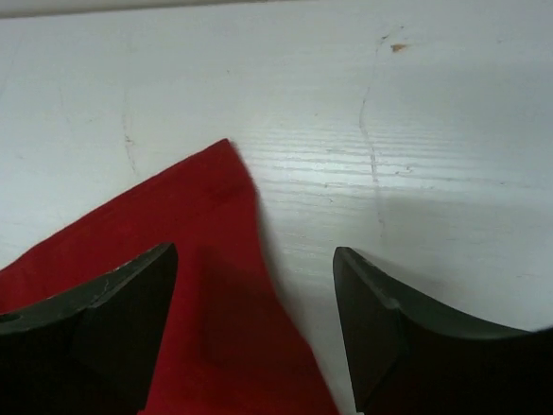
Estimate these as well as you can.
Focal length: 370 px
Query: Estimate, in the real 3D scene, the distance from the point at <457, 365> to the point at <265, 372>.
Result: 4.8 inches.
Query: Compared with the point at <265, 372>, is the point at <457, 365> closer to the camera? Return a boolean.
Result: True
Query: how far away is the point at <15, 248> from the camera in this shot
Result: 8.2 inches.
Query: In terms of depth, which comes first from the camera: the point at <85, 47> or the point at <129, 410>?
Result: The point at <129, 410>.
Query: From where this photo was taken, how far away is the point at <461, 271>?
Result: 5.7 inches.
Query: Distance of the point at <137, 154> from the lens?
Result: 7.3 inches.
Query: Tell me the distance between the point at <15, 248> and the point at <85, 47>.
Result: 4.7 inches.
